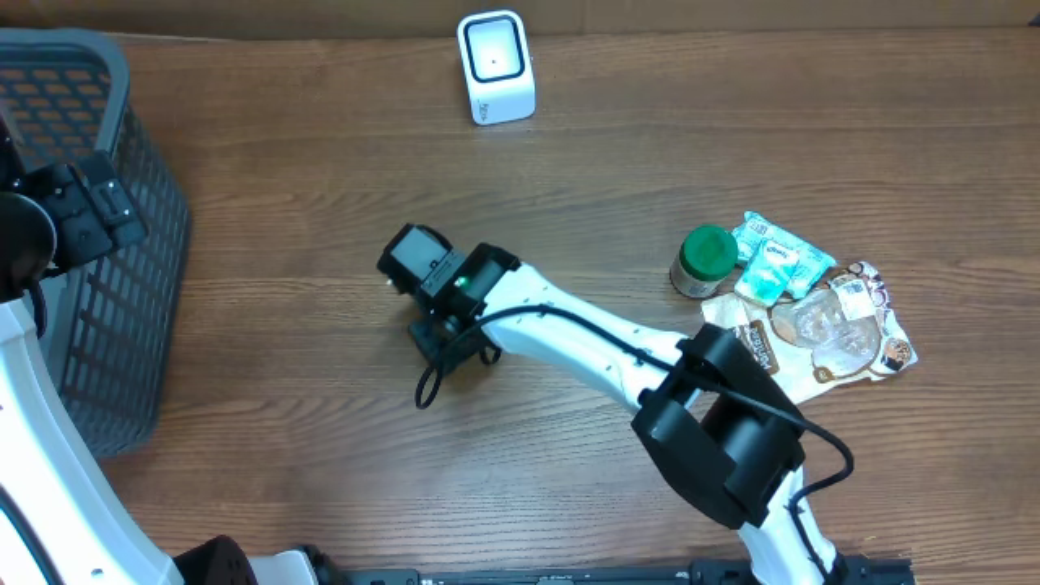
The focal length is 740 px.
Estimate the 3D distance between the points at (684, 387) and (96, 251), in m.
0.413
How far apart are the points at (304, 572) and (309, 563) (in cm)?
1.9
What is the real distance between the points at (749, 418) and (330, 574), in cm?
42.6
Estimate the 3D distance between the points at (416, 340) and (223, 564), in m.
0.368
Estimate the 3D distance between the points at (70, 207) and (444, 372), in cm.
39.0
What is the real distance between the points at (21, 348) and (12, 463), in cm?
5.5
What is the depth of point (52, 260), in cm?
48.2
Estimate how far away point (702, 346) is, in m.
0.493
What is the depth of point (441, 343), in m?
0.791
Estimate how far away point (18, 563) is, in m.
0.348
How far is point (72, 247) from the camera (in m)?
0.501
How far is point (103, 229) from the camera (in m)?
0.505
